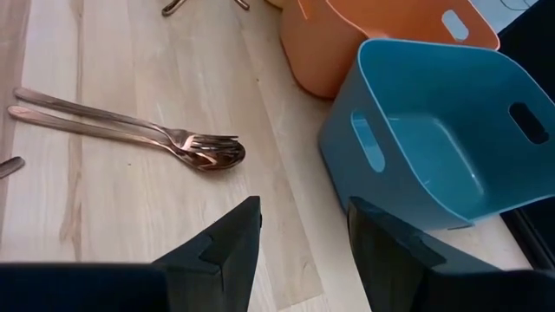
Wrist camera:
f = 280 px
What's the distance to the teal bin at (434, 147) from the camera position? Round it.
Around 40 centimeters.
which one is more distant the surface at (258, 156) or the surface at (75, 174)
The surface at (258, 156) sits farther back.
What's the range from the camera to the surface at (487, 66)? Round it.
Its depth is about 35 centimeters.
What is the distance between the camera and the surface at (205, 87)? Round it.
32 centimeters, roughly.
Is it the case that the surface at (71, 211) is closer to the camera than the surface at (307, 196)?
Yes
What distance is the surface at (235, 124) from the camera at? Round it.
Roughly 31 centimeters from the viewpoint.
Could you tell me how far apart the teal bin at (434, 147) and the surface at (71, 211) really are? Round it.
Around 43 centimeters, point to point.
